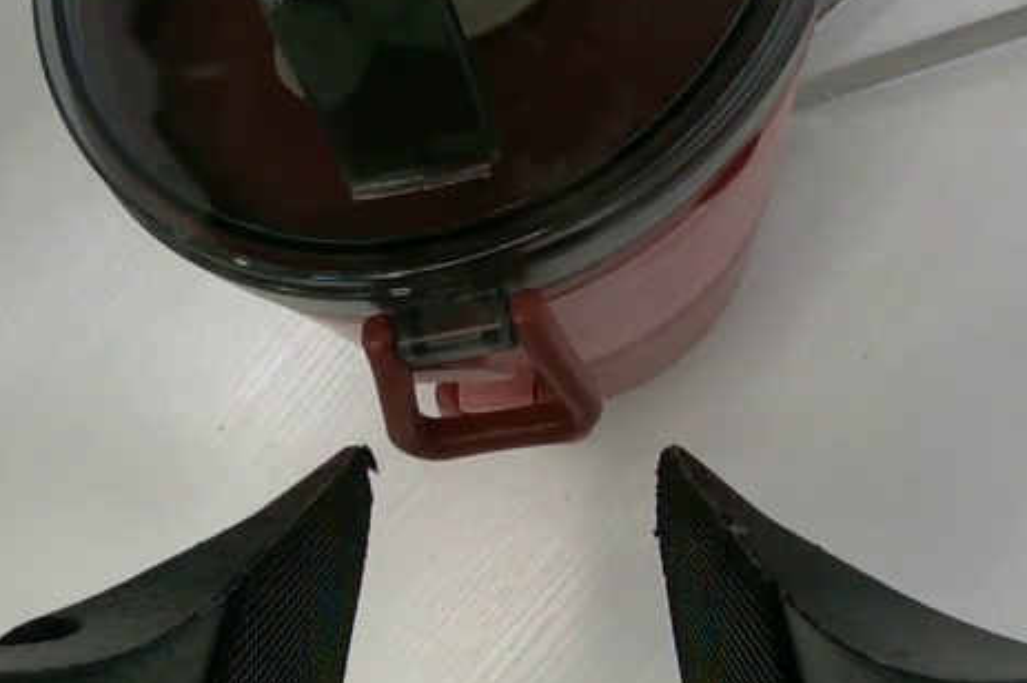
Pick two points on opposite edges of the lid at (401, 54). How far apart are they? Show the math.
Actual span ~ 13.3 cm
Edge pixels: (45, 54), (797, 54)
Apparent span = 797 - 45 = 752 px
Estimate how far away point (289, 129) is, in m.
0.151
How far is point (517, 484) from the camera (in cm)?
30.5
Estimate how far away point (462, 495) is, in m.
0.308
